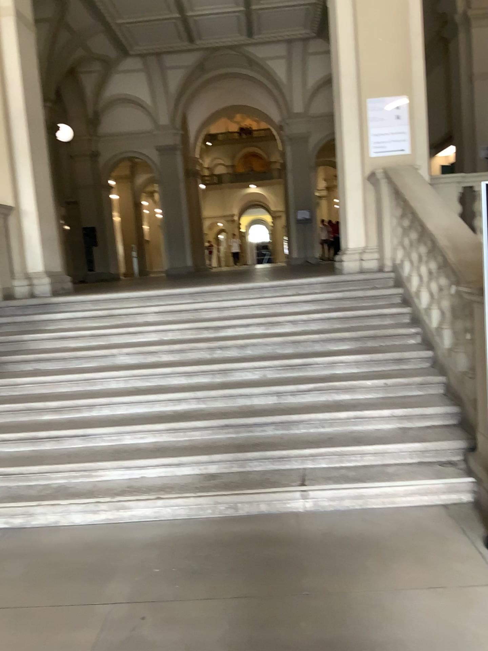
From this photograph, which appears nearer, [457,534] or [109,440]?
[457,534]

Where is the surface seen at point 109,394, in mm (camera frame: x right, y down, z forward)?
(-1073, 609, 4363)

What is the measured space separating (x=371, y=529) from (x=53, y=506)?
6.51ft

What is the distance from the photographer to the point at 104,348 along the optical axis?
16.2 feet

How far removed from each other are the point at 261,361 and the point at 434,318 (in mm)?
1440

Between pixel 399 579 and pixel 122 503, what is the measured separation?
1746mm

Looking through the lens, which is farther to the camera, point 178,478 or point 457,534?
point 178,478

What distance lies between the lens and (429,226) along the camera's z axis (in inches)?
170

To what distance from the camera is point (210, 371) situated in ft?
14.9

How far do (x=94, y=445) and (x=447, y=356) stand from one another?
267cm

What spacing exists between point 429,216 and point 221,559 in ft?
9.76

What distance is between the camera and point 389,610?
232 cm

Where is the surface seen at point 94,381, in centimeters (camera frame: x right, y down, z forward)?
(-124, 52, 452)

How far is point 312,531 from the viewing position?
3.06 meters

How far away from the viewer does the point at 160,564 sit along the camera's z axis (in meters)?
2.83

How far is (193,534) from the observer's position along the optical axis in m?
3.12

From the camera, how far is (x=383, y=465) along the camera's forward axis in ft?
11.4

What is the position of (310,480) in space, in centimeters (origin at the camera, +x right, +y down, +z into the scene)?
(43, 103, 344)

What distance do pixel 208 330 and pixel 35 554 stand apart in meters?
2.45

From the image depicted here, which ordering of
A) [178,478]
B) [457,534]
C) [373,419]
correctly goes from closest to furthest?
1. [457,534]
2. [178,478]
3. [373,419]

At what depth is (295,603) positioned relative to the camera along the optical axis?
2412 mm

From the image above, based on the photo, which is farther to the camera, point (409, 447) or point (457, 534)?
point (409, 447)

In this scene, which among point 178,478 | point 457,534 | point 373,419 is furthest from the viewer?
point 373,419
